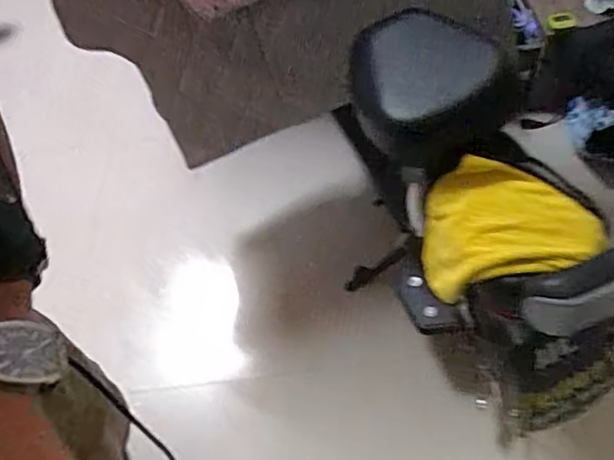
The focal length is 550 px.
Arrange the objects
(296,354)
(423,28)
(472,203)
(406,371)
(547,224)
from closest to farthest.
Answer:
(547,224), (472,203), (423,28), (406,371), (296,354)

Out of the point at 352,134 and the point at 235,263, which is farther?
the point at 235,263

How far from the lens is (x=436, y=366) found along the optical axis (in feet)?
3.883

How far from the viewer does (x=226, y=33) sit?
117.5cm

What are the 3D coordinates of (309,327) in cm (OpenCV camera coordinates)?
(0.8, 24.5, 139.3)

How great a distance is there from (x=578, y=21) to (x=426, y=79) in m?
0.757

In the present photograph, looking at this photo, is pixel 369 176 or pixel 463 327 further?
pixel 369 176

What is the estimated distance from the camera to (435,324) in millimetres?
1132

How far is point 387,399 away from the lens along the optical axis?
1.248 metres

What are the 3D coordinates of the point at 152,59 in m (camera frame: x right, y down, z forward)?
(-0.311, -0.346, 1.152)

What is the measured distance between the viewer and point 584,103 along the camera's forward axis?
1.598m

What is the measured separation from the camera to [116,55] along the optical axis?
110.5 cm

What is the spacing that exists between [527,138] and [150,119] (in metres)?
1.114

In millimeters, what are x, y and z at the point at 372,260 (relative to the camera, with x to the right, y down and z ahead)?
(164, 77, 1365)

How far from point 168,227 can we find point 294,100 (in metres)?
0.457

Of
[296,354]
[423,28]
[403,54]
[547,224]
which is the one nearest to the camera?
[547,224]

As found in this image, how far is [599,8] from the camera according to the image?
1.482m

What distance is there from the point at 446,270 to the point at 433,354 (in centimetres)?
42.8

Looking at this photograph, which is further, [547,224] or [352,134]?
[352,134]

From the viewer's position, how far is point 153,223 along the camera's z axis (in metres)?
1.419

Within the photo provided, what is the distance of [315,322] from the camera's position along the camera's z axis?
139.6 centimetres

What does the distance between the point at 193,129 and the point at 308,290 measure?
1.605 feet

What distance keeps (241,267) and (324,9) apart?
69.0 centimetres
